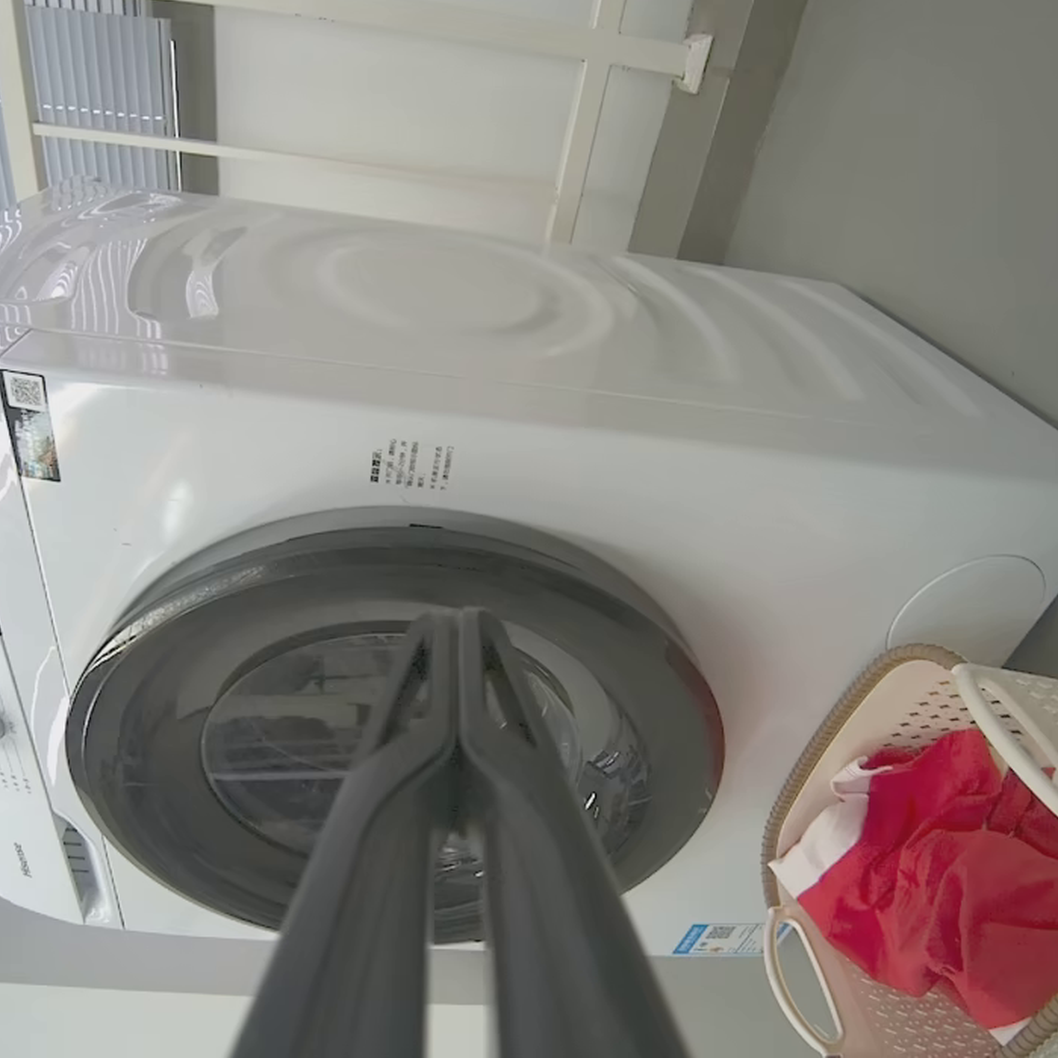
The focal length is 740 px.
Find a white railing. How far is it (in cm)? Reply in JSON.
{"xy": [592, 41], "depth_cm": 108.2}
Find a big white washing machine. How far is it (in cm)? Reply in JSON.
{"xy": [223, 427], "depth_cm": 42.5}
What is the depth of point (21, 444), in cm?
43.4
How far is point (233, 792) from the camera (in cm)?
61.1
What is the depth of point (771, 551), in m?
0.47
